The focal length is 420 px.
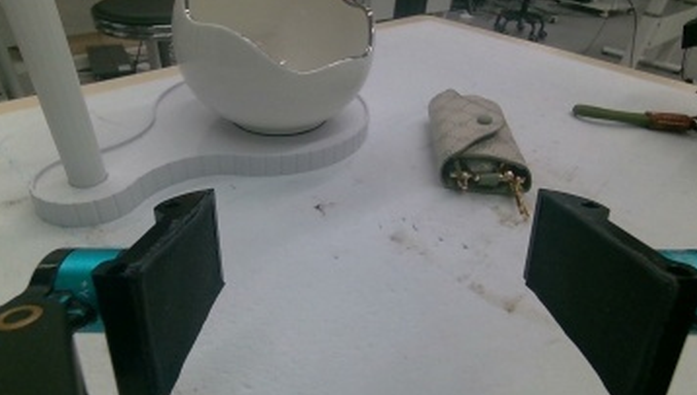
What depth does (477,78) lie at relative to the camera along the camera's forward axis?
1.634ft

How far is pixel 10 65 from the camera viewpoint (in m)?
1.374

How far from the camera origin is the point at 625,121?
0.417m

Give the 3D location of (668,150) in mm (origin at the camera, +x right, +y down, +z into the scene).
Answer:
(282, -41, 378)

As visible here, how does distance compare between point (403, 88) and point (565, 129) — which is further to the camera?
point (403, 88)

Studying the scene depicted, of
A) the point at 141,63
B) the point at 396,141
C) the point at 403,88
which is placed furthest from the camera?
the point at 141,63

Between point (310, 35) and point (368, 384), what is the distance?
27.2cm

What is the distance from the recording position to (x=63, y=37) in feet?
0.656

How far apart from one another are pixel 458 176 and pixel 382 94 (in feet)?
0.574

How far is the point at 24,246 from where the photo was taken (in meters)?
0.206

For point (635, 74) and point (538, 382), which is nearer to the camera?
point (538, 382)

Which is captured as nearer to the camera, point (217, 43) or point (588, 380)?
point (588, 380)

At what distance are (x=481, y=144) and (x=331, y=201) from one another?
0.108 m

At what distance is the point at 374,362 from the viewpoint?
17.2cm

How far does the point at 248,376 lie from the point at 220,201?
0.120 metres

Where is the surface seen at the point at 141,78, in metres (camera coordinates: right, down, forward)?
(-0.202, -0.116, 0.408)

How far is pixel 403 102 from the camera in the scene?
415 millimetres

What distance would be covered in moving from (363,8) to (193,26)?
4.92 inches

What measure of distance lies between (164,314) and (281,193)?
19.3cm

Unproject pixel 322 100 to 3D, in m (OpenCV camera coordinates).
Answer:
(-0.017, -0.061, 0.269)

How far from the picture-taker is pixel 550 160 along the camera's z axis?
340mm

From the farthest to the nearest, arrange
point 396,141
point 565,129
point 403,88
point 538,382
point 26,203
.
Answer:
point 403,88, point 565,129, point 396,141, point 26,203, point 538,382

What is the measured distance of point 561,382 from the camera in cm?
17.4
